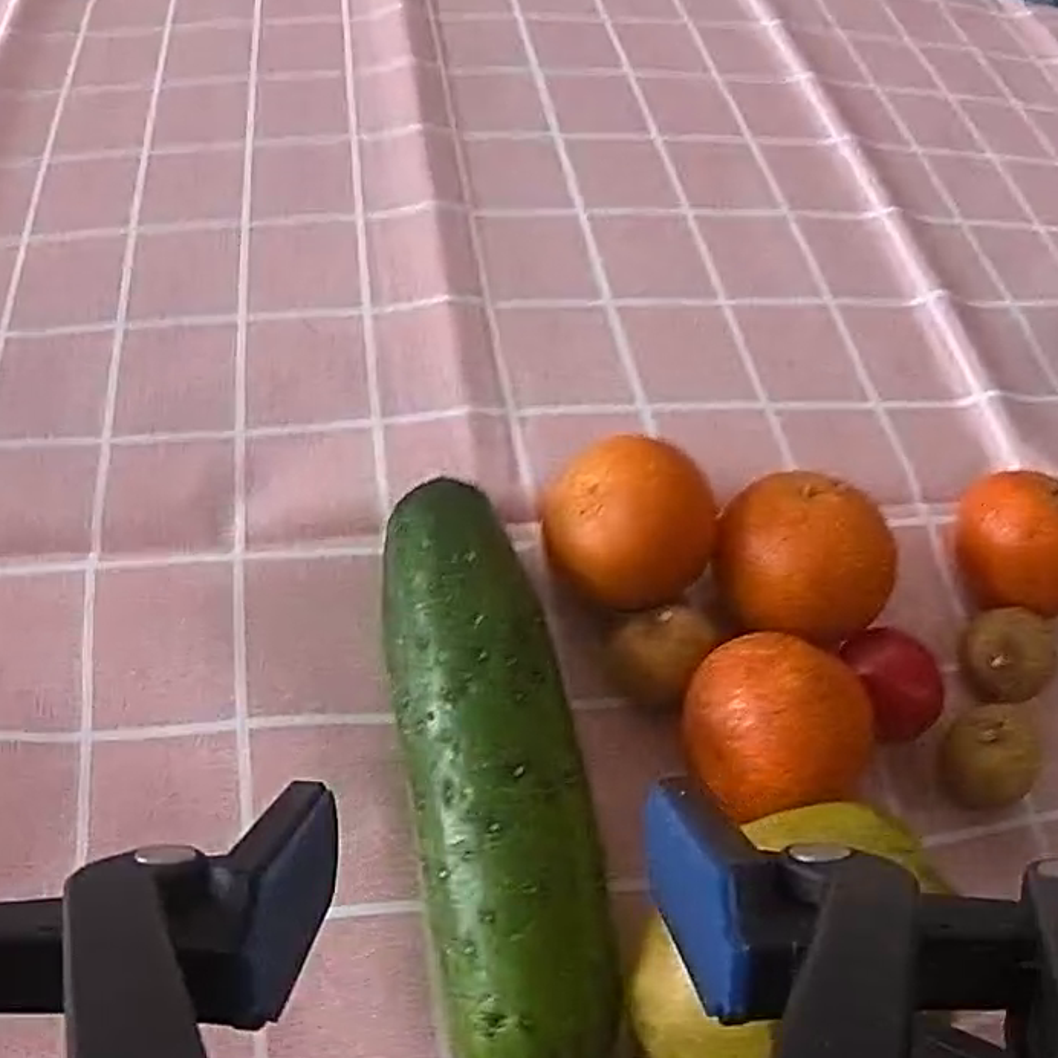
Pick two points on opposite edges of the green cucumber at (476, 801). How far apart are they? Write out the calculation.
Real span ≈ 3.6 cm
Opposite edges: (415, 812), (588, 784)
Span in pixels = √((588 - 415)² + (812 - 784)²) = 175 px
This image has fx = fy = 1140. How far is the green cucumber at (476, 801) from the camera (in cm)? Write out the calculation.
Depth = focal length × real span / span in pixels = 1140 × 3.6 / 175 = 23.5 cm
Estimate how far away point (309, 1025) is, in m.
0.22
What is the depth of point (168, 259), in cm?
35.3
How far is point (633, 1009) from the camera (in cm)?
20.3
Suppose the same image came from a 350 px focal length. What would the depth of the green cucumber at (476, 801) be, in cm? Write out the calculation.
Depth = focal length × real span / span in pixels = 350 × 3.6 / 175 = 7.2 cm
